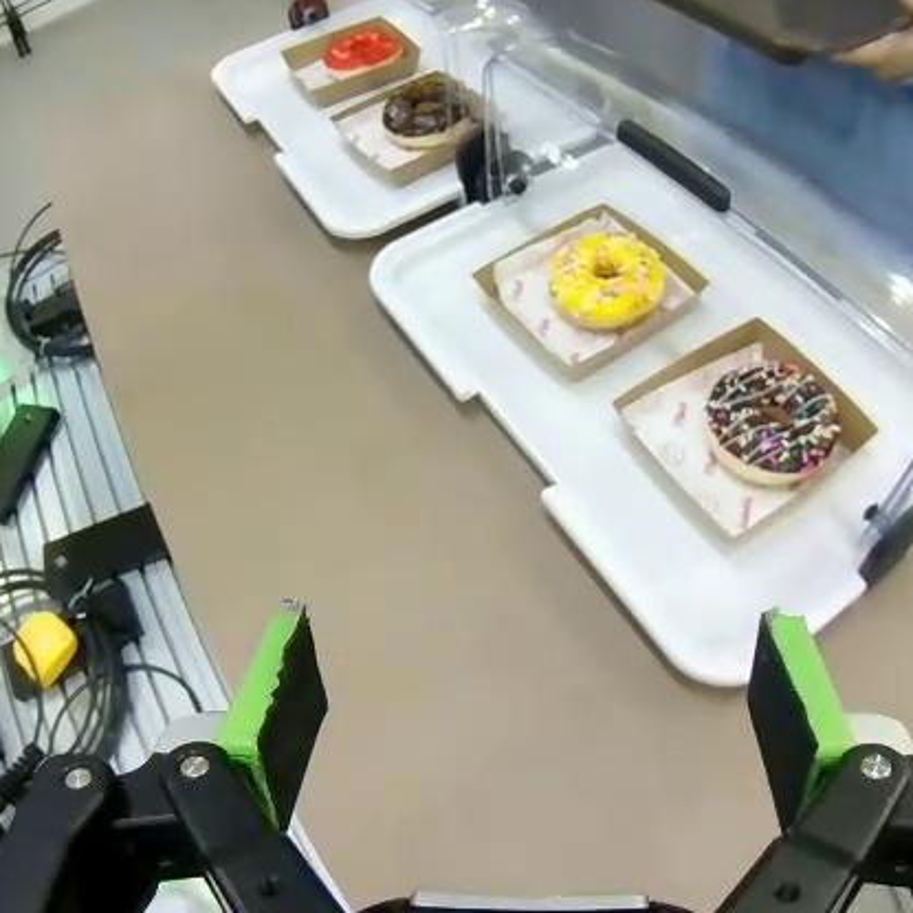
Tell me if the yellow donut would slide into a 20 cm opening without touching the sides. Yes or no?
yes
